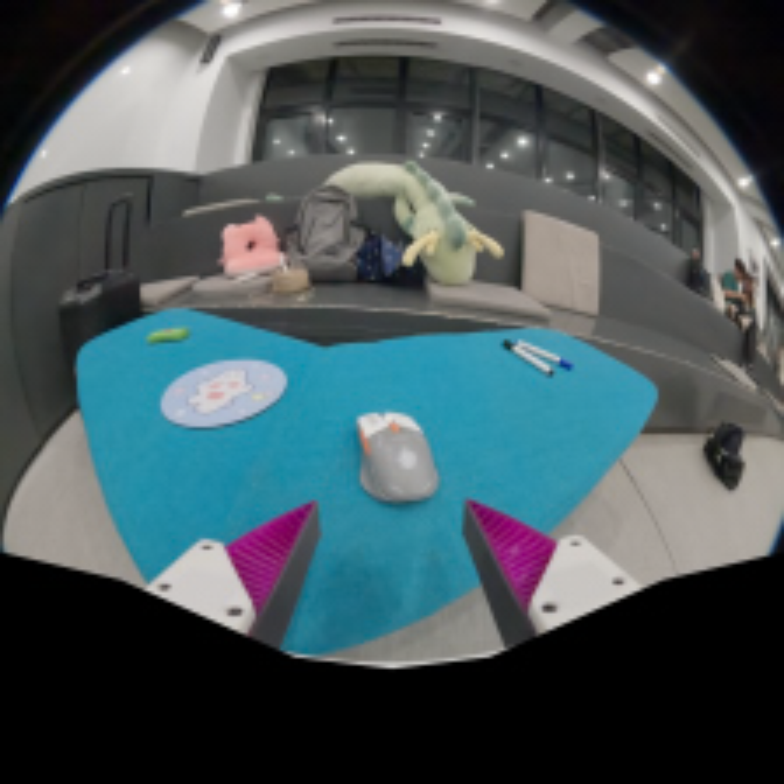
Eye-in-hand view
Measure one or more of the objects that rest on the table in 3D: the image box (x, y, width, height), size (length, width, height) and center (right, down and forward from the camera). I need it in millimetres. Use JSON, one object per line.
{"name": "gray computer mouse", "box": [357, 413, 81, 91], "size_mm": [92, 66, 38], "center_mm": [4, 63, 285]}

